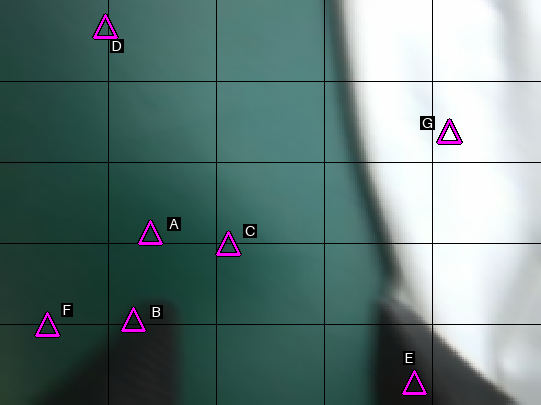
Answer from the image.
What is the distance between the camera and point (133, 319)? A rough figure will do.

4 inches

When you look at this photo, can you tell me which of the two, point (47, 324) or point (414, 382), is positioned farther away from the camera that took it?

Point (47, 324)

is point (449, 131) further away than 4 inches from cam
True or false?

True

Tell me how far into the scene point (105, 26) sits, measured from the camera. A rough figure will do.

9 inches

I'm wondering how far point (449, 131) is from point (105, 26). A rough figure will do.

6 inches

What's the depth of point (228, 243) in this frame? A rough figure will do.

10 inches

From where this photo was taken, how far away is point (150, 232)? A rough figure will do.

9 inches

